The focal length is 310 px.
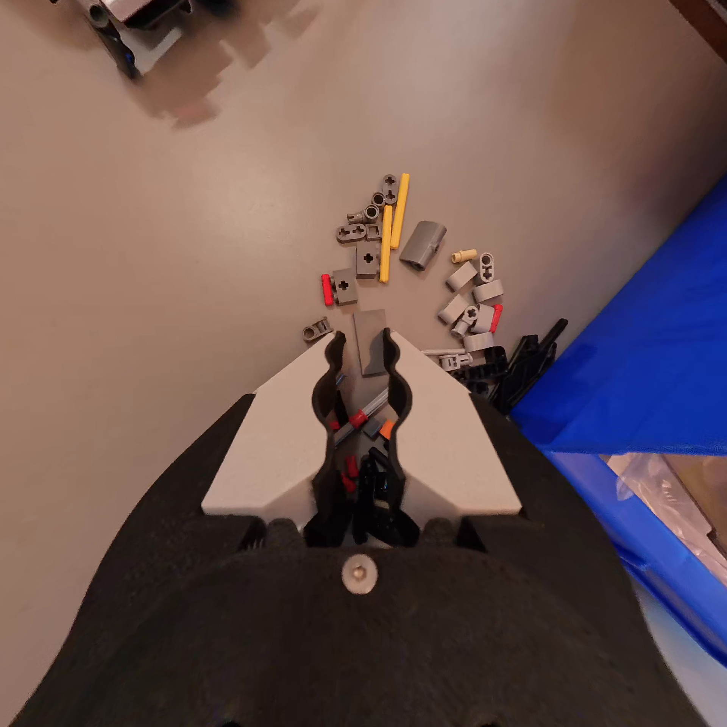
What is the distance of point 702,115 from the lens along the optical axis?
0.595ft

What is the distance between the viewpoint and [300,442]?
7.8 centimetres

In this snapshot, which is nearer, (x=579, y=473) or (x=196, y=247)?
(x=579, y=473)

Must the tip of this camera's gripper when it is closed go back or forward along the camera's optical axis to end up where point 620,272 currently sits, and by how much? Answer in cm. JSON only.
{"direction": "forward", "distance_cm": 2.1}

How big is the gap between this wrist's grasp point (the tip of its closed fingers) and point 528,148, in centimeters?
14.1

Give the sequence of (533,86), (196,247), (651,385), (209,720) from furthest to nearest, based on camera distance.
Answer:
(533,86) > (196,247) > (651,385) > (209,720)

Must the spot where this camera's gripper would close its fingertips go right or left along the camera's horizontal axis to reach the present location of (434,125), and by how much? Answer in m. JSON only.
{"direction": "right", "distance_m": 0.038}

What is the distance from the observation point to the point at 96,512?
14.2 cm

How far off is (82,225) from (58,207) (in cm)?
1.3

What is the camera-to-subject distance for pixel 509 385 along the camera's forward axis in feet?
0.514

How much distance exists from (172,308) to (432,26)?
20.5 centimetres

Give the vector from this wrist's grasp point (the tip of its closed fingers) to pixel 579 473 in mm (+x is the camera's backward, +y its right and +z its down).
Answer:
(42, 78, 54)

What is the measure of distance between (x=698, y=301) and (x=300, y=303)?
6.23 inches

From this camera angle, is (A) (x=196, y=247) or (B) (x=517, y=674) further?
(A) (x=196, y=247)

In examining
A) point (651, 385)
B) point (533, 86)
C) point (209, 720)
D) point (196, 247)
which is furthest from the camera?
point (533, 86)

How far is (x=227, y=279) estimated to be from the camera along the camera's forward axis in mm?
152

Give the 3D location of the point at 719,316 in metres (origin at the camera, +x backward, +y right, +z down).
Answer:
(-0.094, 0.110, -0.014)

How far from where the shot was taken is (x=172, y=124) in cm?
15.1

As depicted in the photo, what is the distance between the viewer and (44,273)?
143mm

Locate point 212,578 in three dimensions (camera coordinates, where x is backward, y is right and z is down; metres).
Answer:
(-0.049, -0.024, 0.034)

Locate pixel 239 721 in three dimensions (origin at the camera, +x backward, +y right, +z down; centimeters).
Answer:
(-3.7, -1.5, 4.3)

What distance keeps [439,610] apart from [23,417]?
0.193 metres

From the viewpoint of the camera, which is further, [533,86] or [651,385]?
[533,86]

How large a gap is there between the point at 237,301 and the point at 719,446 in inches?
6.70

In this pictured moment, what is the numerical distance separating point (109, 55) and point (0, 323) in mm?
139

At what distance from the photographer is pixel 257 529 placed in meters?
0.062

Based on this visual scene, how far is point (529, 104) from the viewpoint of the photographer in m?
0.171
